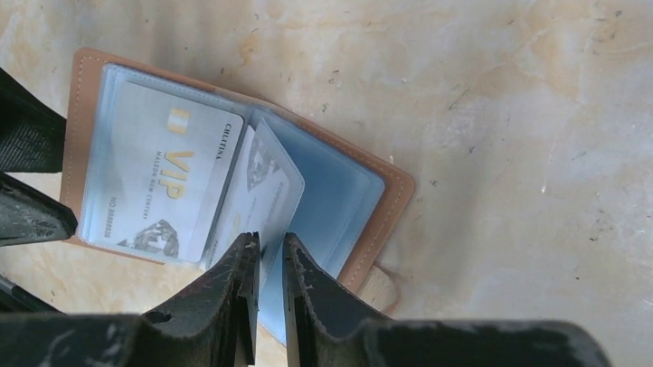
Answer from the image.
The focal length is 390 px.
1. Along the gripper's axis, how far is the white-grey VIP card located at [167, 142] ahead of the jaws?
around 4.8 cm
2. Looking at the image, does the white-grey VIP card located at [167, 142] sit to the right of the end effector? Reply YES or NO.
NO
